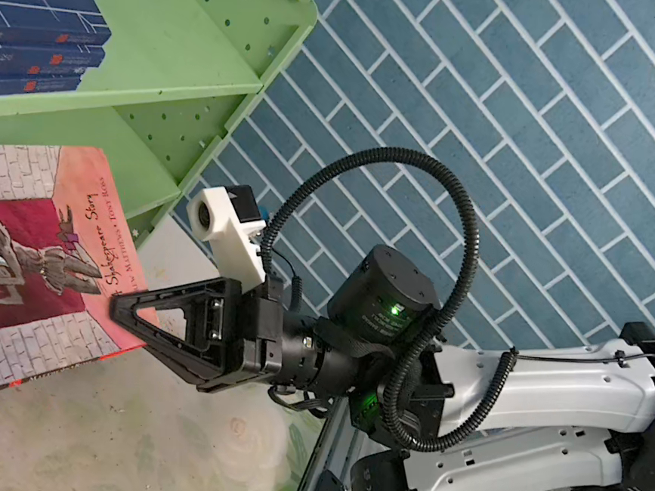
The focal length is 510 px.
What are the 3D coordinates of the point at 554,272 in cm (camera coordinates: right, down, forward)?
(31.6, 4.2, 74.5)

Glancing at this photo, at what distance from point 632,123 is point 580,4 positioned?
147mm

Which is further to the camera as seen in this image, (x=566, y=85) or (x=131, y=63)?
(x=566, y=85)

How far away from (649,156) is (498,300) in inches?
9.69

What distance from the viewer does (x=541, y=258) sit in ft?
2.441

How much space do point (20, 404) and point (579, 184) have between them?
2.281 ft

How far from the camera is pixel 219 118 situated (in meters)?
0.577

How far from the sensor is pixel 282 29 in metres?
0.538

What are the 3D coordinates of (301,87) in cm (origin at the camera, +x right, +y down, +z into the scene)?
(-4.2, -20.4, 76.0)

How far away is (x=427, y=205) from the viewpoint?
762 millimetres

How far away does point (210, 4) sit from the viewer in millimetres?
545

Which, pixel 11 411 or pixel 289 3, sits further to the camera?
pixel 289 3

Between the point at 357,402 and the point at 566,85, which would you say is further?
the point at 566,85

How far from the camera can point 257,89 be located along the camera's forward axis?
1.756 ft

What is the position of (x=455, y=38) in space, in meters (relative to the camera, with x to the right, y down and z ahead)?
(0.157, -0.238, 0.700)

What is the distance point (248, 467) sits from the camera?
572 mm

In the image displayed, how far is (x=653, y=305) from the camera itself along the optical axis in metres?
0.726

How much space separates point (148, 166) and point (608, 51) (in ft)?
1.824

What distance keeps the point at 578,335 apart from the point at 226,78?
600 millimetres

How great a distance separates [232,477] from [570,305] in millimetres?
523

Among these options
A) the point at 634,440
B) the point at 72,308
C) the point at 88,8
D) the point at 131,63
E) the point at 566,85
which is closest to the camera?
the point at 88,8

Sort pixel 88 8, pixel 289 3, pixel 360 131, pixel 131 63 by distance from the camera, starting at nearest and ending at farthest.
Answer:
1. pixel 88 8
2. pixel 131 63
3. pixel 289 3
4. pixel 360 131

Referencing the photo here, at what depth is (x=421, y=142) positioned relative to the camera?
0.742 m
